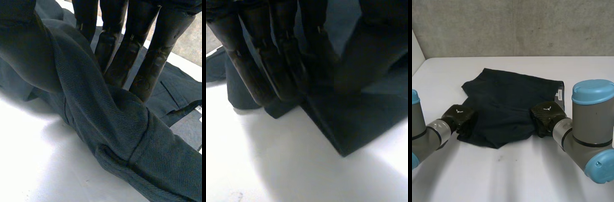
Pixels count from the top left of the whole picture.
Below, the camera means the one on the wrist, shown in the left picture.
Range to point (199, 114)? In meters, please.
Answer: 0.288 m
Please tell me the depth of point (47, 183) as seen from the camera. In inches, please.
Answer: 5.4 in
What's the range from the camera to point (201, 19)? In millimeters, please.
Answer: 555 mm
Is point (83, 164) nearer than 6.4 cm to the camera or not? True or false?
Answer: false
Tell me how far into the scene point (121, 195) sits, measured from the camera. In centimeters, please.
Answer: 14.9 cm
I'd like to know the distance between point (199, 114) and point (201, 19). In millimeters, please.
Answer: 422 mm
